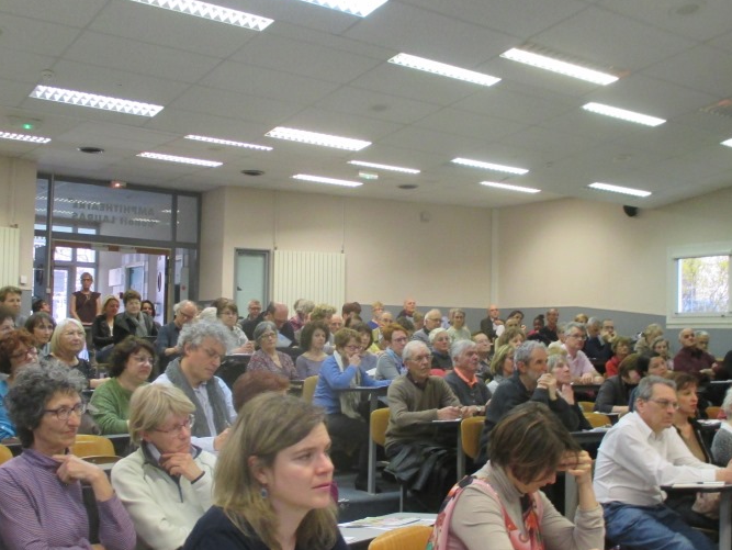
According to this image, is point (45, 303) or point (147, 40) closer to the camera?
point (147, 40)

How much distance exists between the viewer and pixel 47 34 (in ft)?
19.0

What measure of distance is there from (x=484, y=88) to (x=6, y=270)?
6.88m

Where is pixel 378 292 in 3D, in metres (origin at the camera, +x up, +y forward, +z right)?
(-0.31, 13.31, 0.21)

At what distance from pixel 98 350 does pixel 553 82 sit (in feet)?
16.8

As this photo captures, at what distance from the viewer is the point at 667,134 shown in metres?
8.24

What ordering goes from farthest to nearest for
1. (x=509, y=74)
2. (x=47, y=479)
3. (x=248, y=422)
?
1. (x=509, y=74)
2. (x=47, y=479)
3. (x=248, y=422)

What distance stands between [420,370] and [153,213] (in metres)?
8.37

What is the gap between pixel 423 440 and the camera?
15.9ft

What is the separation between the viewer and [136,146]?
9397 millimetres

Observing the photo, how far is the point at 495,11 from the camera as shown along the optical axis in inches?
210

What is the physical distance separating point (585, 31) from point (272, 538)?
16.5 feet

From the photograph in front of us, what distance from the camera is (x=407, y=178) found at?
1127cm

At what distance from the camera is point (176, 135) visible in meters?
8.79

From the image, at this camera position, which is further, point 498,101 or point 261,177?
point 261,177

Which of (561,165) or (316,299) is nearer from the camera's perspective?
(561,165)

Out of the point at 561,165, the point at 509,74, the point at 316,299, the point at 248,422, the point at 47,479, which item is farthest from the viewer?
the point at 316,299

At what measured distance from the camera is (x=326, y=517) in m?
1.63

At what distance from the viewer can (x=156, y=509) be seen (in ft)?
8.02

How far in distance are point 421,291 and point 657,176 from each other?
4843 mm

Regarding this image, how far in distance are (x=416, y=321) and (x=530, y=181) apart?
2799mm

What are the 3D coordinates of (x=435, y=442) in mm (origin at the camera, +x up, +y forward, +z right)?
(-1074, 4850, 441)

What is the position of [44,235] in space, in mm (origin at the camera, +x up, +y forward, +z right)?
(579, 11220, -4749)
